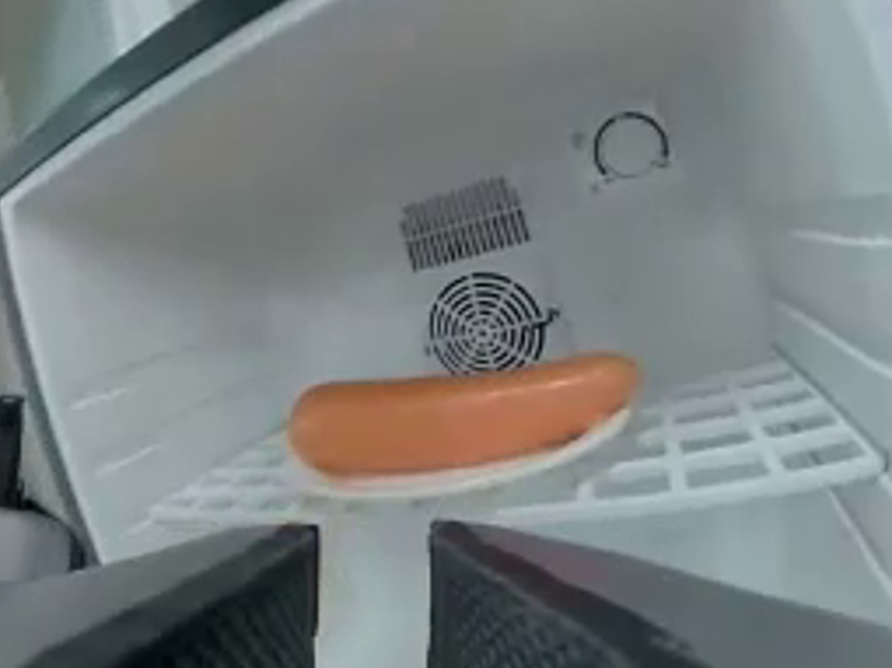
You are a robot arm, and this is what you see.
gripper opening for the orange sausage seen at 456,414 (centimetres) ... 3.8
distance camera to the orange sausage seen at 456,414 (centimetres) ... 22.2
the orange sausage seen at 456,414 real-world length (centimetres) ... 15.9
